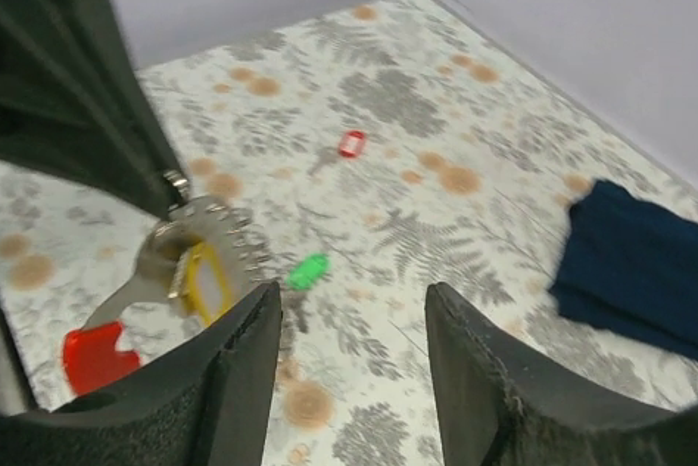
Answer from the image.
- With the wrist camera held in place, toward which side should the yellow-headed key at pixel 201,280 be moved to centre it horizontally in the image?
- Right.
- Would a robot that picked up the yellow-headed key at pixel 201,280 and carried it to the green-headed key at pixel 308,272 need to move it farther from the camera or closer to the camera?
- Farther.
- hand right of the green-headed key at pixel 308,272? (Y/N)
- Y.
